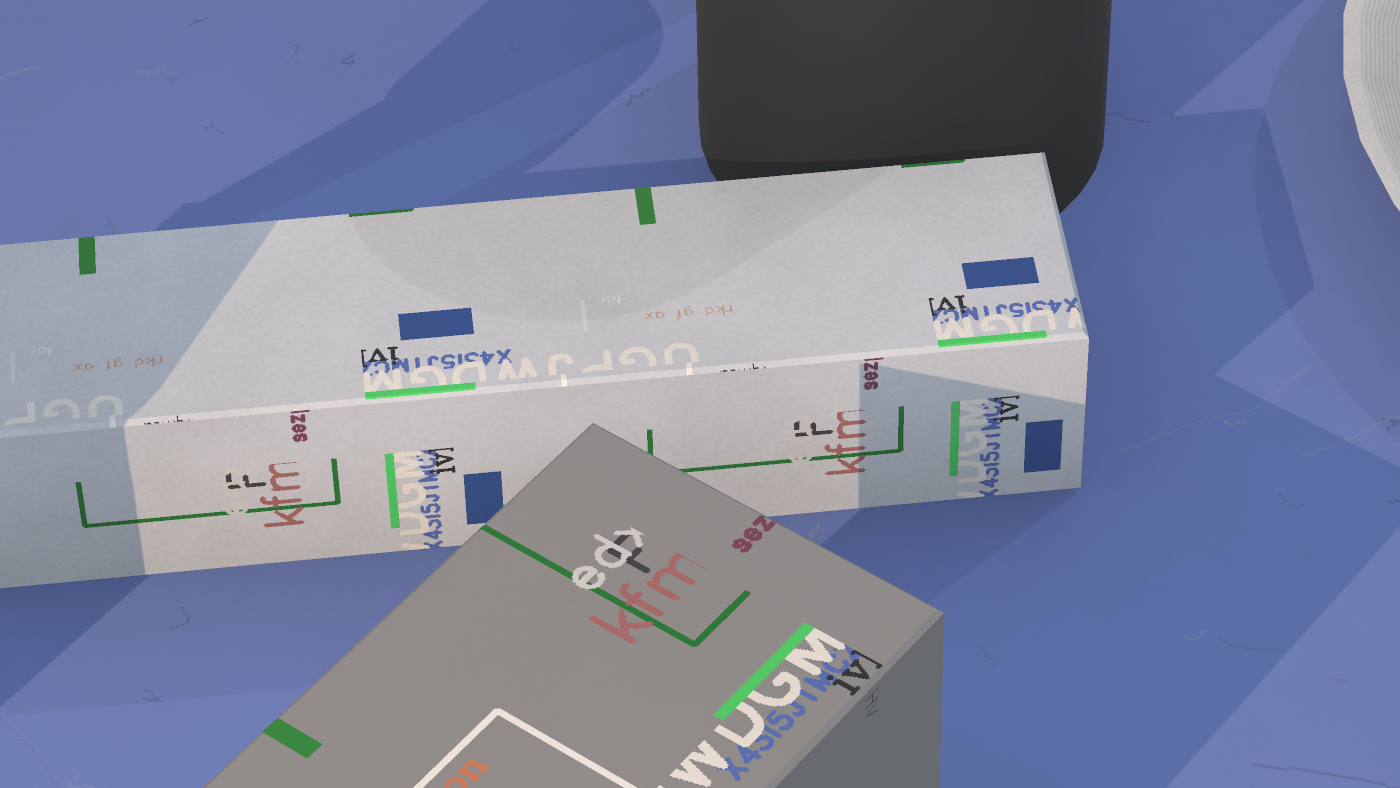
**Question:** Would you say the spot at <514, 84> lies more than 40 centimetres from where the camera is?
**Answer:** Yes

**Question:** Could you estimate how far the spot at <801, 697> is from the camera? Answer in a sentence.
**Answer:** As far as I can tell, the spot at <801, 697> is 69.8 centimetres from the camera.

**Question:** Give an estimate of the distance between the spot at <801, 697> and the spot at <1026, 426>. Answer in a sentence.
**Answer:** Going straight from the spot at <801, 697> to the spot at <1026, 426> covers 12.5 centimetres.

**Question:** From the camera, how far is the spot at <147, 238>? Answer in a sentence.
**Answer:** Relative to the camera, the spot at <147, 238> sits at a depth of 81.7 centimetres.

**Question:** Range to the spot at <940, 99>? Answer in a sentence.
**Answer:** The camera is separated from the spot at <940, 99> by 83.6 centimetres.

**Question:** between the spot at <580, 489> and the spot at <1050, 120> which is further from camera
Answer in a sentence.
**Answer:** Between the spot at <580, 489> and the spot at <1050, 120>, the greater distance from the camera belongs to the spot at <1050, 120>.

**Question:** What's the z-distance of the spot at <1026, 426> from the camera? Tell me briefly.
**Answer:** The camera depth at the spot at <1026, 426> is 81.1 centimetres.

